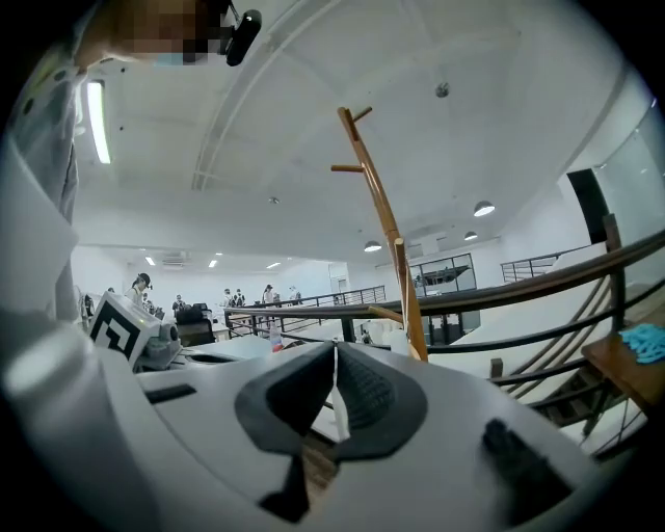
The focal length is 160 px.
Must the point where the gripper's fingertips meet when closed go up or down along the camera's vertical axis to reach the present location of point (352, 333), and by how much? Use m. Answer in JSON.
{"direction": "down", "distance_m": 0.336}

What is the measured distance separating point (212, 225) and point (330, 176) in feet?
11.024

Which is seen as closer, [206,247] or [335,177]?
[335,177]

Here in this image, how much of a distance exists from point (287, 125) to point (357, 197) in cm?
244.8

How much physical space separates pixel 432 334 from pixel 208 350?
8.084 m

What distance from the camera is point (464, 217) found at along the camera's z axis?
4624 millimetres

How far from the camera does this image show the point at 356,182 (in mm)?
3388

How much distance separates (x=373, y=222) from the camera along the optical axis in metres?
5.060

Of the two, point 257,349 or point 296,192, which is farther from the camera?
point 296,192

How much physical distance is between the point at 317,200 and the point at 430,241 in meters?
4.472

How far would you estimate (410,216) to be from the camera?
4.932 m

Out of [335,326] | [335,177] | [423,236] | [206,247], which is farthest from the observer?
[423,236]

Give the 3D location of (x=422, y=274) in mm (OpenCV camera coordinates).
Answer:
(3790, 405, 6309)

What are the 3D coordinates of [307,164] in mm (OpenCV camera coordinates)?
(-550, -1991, 2769)

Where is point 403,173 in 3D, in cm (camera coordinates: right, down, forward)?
(158.3, -213.6, 315.6)

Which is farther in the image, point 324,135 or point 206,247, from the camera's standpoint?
point 206,247

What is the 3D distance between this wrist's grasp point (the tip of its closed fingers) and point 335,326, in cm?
497.5

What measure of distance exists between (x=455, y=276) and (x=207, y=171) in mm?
8156

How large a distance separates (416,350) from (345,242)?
547.9cm

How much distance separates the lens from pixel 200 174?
2108 mm

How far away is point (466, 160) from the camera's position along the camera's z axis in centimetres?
259.5

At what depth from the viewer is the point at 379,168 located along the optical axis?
305.1 centimetres

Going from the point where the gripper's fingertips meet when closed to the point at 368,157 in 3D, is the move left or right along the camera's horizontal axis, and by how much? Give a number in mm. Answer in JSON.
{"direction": "right", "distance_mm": 98}

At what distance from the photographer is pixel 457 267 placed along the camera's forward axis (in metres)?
5.357

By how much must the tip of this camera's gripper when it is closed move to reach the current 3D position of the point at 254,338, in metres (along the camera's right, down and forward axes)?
(-0.760, 0.638, 1.213)

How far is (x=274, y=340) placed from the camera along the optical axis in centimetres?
96.8

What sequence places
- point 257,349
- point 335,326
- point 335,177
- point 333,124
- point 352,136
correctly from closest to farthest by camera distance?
1. point 352,136
2. point 257,349
3. point 333,124
4. point 335,177
5. point 335,326
